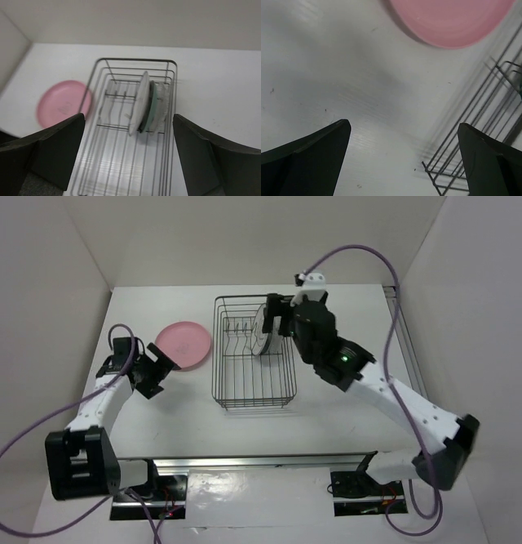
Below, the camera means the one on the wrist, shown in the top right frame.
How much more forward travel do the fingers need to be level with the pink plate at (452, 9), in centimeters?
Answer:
Around 15.7 centimetres to go.
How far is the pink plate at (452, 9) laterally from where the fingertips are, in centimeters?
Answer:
My estimate is 5.5 centimetres to the right.
